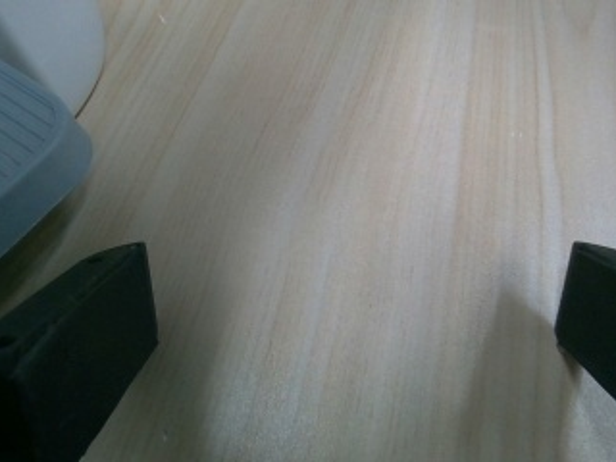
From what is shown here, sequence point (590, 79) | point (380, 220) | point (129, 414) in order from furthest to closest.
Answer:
point (590, 79)
point (380, 220)
point (129, 414)

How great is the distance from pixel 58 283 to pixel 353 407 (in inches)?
2.44

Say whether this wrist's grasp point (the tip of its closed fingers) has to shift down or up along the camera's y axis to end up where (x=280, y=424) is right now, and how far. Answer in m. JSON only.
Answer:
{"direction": "down", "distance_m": 0.033}

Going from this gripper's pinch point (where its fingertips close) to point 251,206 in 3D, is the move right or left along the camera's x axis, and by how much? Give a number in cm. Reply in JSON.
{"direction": "left", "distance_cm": 2.6}

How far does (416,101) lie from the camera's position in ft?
0.423

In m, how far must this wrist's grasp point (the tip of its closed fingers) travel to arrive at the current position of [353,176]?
0.023

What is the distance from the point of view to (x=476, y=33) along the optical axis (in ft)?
0.469

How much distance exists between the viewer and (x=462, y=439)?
86 mm

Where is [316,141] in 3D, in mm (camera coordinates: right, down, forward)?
(3, -26, 122)

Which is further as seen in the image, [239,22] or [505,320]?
[239,22]

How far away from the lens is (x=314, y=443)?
0.284 ft

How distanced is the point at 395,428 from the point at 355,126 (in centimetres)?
8.2

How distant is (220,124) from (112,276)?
6.7 centimetres

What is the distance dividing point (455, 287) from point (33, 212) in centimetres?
9.3

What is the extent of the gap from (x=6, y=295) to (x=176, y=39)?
9.4cm

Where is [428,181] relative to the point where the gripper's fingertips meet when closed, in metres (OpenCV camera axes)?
(0.022, -0.021, 0.002)

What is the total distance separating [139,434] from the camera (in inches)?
3.44

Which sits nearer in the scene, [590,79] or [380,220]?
[380,220]

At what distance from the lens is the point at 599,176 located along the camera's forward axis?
11.6cm

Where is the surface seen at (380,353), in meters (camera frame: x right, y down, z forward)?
(0.016, 0.028, 0.095)

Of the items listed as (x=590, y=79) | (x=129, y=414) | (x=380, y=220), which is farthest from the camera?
(x=590, y=79)

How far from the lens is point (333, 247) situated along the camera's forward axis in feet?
0.350

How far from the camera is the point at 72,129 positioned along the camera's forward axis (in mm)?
84

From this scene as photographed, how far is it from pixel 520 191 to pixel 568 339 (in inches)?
1.67

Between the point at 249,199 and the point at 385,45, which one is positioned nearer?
the point at 249,199

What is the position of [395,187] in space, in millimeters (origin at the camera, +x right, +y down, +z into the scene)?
(24, -12, 115)

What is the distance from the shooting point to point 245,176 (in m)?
0.116
